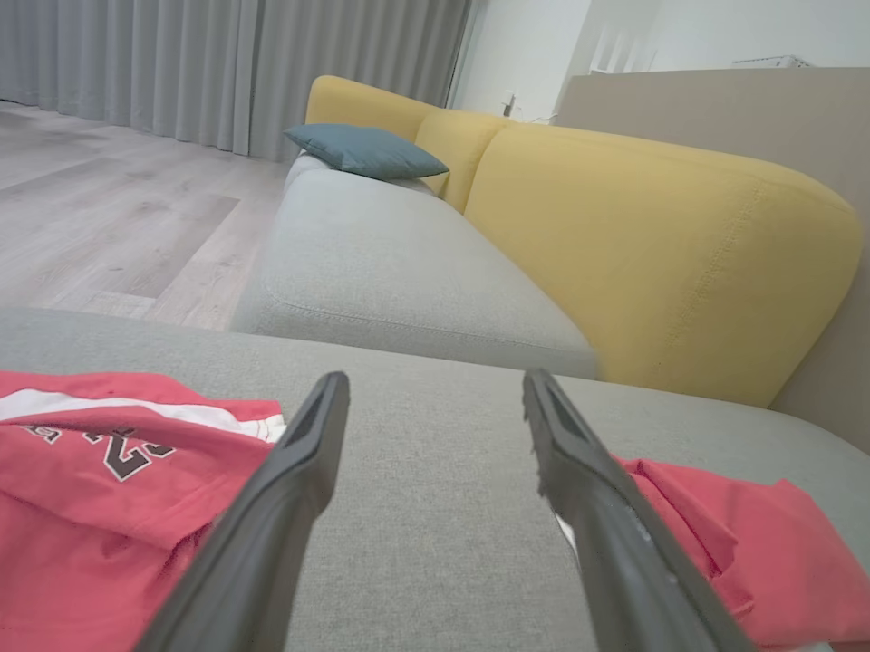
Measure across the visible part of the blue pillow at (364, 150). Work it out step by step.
Real size: about 64.7 cm
Endpoints: (286, 132), (448, 170)
Apparent size = sqrt((448 - 286)^2 + (170 - 132)^2) = 166 px
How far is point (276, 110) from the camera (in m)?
3.197
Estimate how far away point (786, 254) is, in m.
0.610
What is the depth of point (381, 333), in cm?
59.9
